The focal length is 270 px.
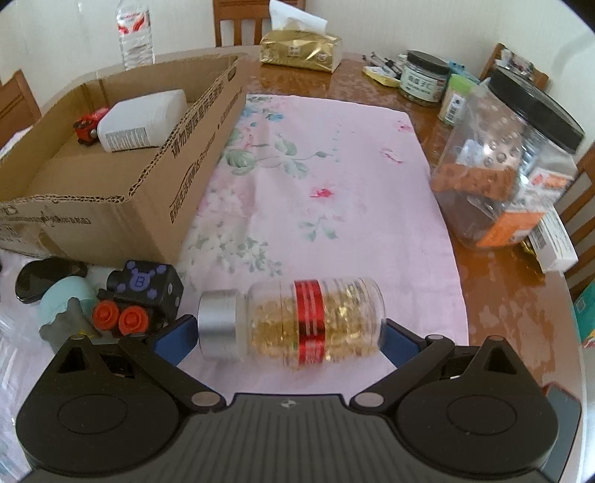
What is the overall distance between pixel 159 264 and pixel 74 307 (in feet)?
0.202

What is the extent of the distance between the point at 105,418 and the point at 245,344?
0.083m

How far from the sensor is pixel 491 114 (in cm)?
14.1

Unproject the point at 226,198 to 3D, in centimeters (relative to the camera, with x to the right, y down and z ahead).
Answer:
(-5.1, -4.7, 22.2)

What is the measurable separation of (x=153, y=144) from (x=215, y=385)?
21.9 cm

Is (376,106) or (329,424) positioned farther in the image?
(376,106)

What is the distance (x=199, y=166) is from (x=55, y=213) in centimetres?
11.2

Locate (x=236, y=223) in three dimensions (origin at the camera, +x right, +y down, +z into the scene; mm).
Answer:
(-39, -24, 208)

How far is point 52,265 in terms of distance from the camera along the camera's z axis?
16.9cm

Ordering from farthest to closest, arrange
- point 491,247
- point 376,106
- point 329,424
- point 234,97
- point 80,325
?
point 376,106, point 234,97, point 491,247, point 80,325, point 329,424

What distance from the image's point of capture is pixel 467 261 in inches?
7.79

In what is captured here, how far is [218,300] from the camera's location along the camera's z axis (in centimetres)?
12.6

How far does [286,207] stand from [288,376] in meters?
0.128

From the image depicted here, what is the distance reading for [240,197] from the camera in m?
0.223

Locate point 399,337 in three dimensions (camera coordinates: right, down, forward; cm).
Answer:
(4.7, 3.5, 10.7)

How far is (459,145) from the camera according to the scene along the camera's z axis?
0.631ft

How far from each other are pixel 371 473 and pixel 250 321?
9.4 centimetres

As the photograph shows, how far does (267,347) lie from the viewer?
0.120 meters

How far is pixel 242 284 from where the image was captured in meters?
0.182

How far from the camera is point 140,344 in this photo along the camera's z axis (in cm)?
7.9

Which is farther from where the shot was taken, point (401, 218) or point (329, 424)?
point (401, 218)

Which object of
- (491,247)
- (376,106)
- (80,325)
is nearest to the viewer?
(80,325)
